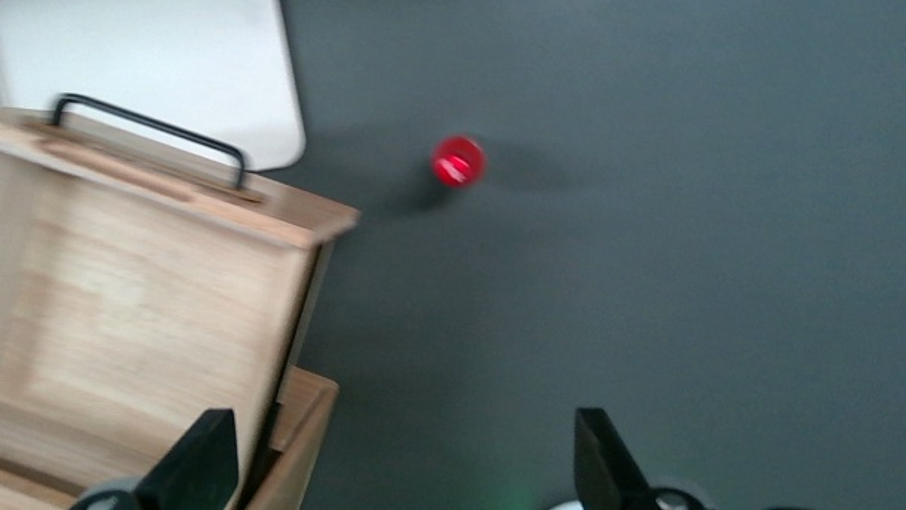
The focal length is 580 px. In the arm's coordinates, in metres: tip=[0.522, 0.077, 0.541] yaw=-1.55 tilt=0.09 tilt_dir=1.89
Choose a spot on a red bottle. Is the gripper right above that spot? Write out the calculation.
Red bottle: pixel (458, 161)
Going straight down, the gripper lands at: (471, 194)
Offset right in the image ≈ -0.009 m
Offset up in the image ≈ 0.045 m
Image right, in the arm's axes = (cos(yaw), sin(yaw)) = (cos(-1.55), sin(-1.55)) = (0.021, -1.000)
Image up, in the arm's axes = (-sin(yaw), cos(yaw)) = (1.000, 0.021)
Move = offset right · image right + offset up · image up = -0.009 · (0.021, -1.000) + 0.045 · (1.000, 0.021) = (0.045, 0.010) m
Goal = tip + move = (0.522, 0.077) + (0.045, 0.010) = (0.567, 0.087) m
Length of the move = √(0.045² + 0.010²) = 0.046 m
Lined up (within 0.02 m)? 0.046 ≥ 0.02, so no
